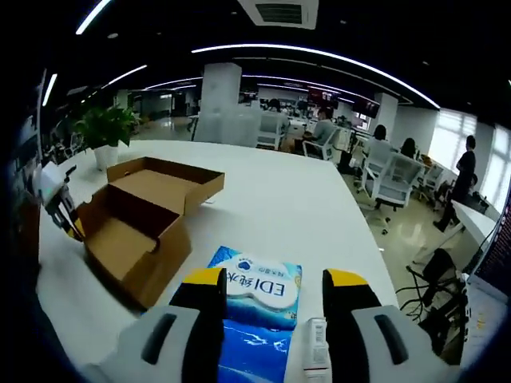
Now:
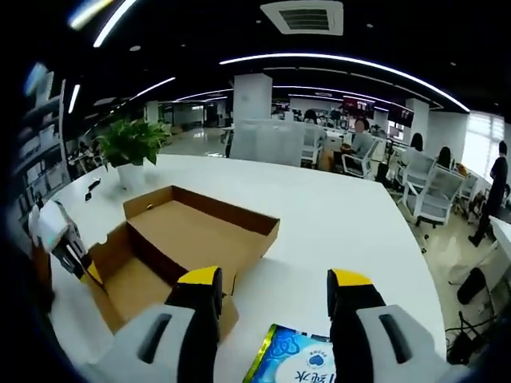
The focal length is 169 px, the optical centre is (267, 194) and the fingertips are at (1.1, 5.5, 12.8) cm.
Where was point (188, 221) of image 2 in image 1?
[157, 180]
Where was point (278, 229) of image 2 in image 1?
[223, 181]
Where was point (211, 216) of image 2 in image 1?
[175, 177]
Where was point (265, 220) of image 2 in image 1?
[212, 174]
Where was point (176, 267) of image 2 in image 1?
[149, 207]
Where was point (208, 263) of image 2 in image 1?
[171, 200]
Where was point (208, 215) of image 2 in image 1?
[173, 176]
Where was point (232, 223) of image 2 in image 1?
[190, 180]
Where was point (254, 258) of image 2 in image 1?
[202, 196]
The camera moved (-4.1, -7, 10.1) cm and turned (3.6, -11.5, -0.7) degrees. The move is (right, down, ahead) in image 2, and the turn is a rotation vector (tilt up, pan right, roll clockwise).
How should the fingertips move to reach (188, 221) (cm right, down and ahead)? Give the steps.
Same point in image 1: (157, 180)
Lens distortion: too large to triangulate
Depth by eye ≈ 32.1 cm
Right of the camera ≈ -16.4 cm
Down from the camera ≈ 5.5 cm
From the fingertips = (right, down, depth) − fingertips = (-16.4, 5.5, 32.1) − (1.1, 5.5, 12.8) = (-17.5, 0.0, 19.3) cm
If I closed now, would that point be between the fingertips? no
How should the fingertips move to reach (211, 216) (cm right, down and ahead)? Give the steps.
Same point in image 1: (175, 177)
Lens distortion: too large to triangulate
Depth by eye ≈ 35.3 cm
Right of the camera ≈ -12.3 cm
Down from the camera ≈ 4.8 cm
From the fingertips = (right, down, depth) − fingertips = (-12.3, 4.8, 35.3) − (1.1, 5.5, 12.8) = (-13.4, -0.7, 22.5) cm
If I closed now, would that point be between the fingertips? no
